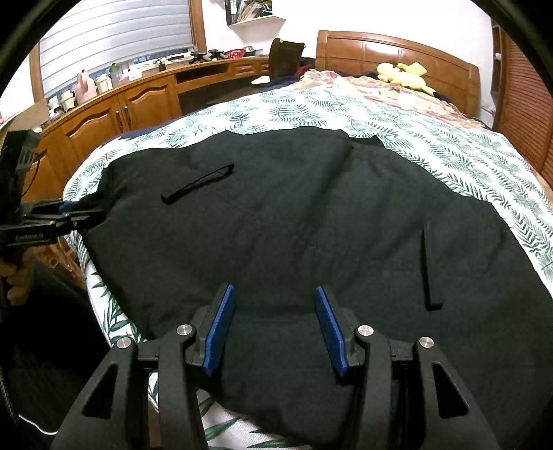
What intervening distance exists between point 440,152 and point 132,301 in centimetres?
60.1

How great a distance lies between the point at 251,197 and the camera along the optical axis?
19.7 centimetres

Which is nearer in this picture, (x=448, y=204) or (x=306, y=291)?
(x=306, y=291)

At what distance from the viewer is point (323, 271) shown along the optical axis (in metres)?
0.151

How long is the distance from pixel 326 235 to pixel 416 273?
83 mm

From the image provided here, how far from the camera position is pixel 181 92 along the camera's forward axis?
98.0 centimetres

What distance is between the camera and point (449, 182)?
27.7cm

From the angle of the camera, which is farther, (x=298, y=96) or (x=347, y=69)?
(x=347, y=69)

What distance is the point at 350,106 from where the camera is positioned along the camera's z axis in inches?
24.23

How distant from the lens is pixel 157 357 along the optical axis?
6.3 cm

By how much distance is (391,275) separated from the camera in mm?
147

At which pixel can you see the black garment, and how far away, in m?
(294,225), 0.175 m

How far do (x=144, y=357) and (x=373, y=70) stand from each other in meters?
1.890

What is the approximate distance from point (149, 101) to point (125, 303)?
3.837ft

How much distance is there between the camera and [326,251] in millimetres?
162

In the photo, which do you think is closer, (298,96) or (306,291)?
(306,291)

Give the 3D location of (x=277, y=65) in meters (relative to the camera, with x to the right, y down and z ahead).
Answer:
(0.004, -1.036, 1.025)

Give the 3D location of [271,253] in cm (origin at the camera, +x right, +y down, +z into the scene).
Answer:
(-0.4, 1.4, 15.9)
